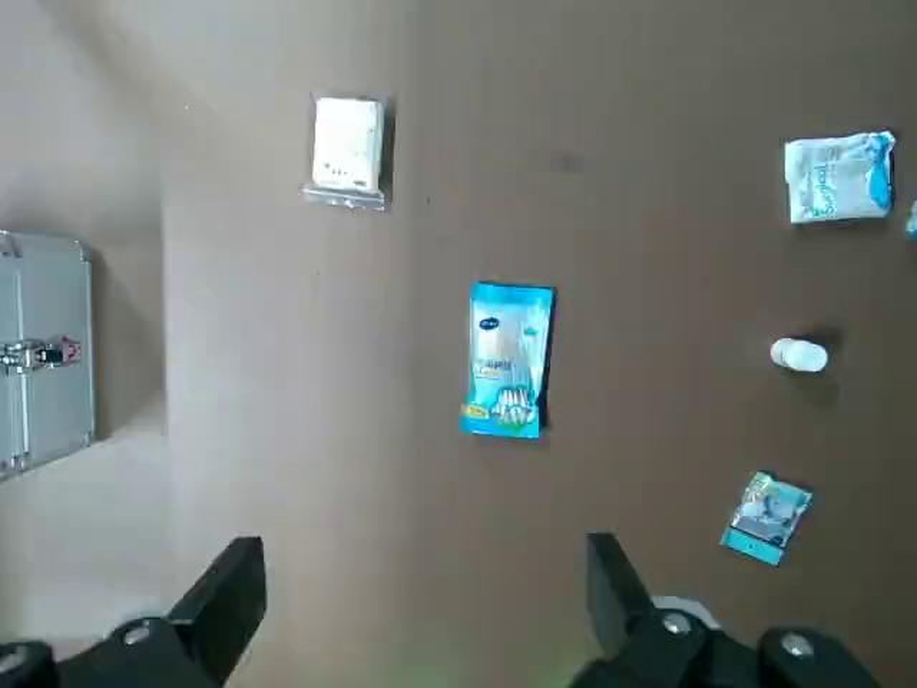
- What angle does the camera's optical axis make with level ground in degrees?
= 84
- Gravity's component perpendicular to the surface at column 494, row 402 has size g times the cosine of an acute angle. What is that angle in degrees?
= 5
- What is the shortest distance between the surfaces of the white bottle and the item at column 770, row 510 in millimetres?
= 129
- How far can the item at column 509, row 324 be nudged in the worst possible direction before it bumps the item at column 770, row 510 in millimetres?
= 254
